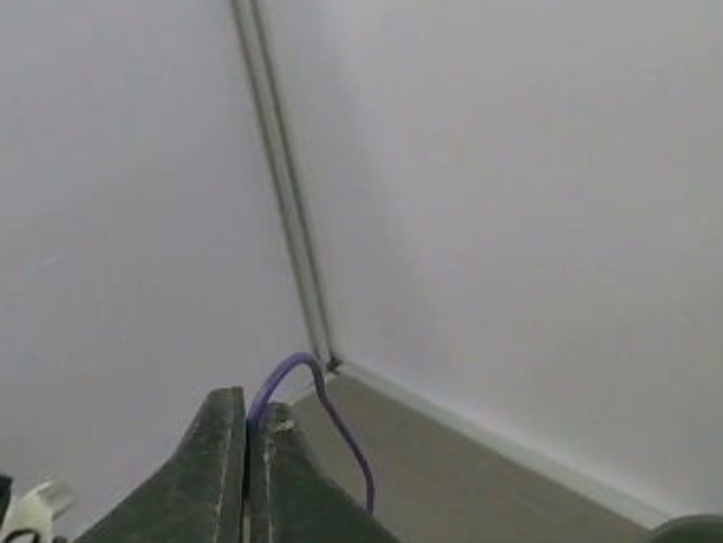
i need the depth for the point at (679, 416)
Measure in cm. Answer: approximately 75.7 centimetres
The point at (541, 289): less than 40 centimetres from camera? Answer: no
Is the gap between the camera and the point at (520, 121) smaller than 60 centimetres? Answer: no
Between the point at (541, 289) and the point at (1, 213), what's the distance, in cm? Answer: approximately 53.3 centimetres
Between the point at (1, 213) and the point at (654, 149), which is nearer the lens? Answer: the point at (654, 149)
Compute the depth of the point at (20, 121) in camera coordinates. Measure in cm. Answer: approximately 79.0 centimetres
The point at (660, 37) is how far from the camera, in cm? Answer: approximately 62.4 centimetres
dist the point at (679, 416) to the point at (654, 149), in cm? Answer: approximately 24.6 centimetres
